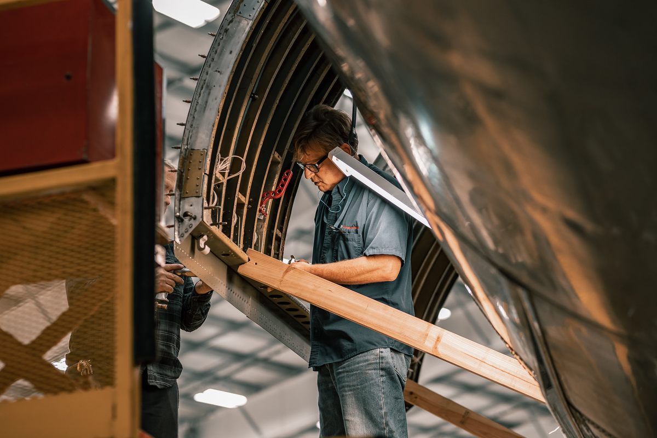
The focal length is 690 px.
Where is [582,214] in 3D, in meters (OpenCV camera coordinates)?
(0.50, -0.01, 1.36)

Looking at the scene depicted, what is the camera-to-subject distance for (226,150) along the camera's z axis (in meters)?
5.58

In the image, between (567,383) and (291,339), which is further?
(291,339)

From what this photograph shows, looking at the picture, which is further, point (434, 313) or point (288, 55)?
point (434, 313)

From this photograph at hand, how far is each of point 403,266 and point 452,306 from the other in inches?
675

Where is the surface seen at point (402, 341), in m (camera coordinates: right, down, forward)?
(0.43, 0.72, 4.04)

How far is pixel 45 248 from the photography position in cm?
234

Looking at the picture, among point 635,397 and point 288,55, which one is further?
point 288,55

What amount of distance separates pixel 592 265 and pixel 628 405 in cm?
66

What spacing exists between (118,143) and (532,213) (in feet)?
4.04

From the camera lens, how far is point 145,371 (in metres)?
4.51

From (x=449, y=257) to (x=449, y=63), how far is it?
1036 millimetres

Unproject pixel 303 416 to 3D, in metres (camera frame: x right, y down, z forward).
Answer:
(-0.76, 6.06, 21.14)

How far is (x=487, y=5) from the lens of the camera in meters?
1.19

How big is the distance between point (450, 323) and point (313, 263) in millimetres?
17439

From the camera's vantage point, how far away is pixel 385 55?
1.46 metres

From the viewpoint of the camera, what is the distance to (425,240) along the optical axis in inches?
323

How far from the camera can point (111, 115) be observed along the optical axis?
247 cm

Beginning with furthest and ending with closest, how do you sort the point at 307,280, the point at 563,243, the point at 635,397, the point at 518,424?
the point at 518,424 > the point at 307,280 > the point at 635,397 > the point at 563,243

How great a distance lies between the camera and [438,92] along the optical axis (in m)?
1.39

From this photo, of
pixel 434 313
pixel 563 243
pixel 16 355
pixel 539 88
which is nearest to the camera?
pixel 539 88

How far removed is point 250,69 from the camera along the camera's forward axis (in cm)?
575

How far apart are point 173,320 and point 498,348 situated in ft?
60.7
